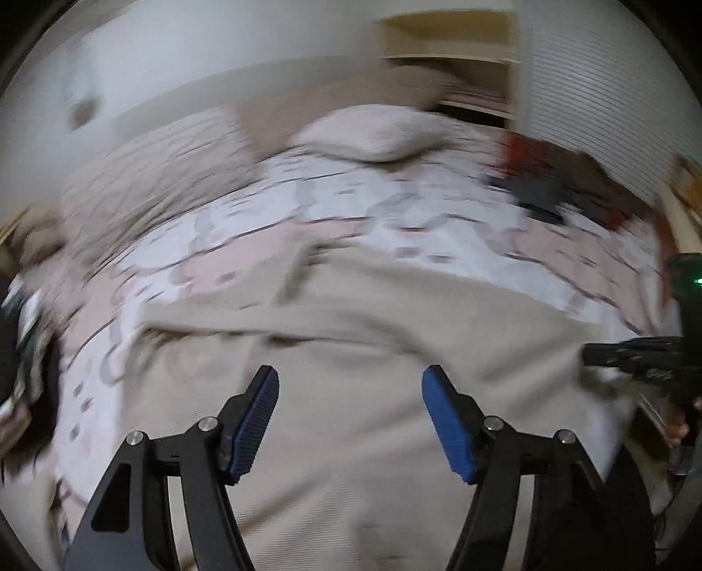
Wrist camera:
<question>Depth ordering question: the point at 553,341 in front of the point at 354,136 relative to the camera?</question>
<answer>Yes</answer>
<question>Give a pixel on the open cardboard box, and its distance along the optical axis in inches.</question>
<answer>No open cardboard box in this image</answer>
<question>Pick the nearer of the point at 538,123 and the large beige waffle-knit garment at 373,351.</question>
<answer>The large beige waffle-knit garment at 373,351</answer>
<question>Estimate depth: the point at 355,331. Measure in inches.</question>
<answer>12.1 inches</answer>
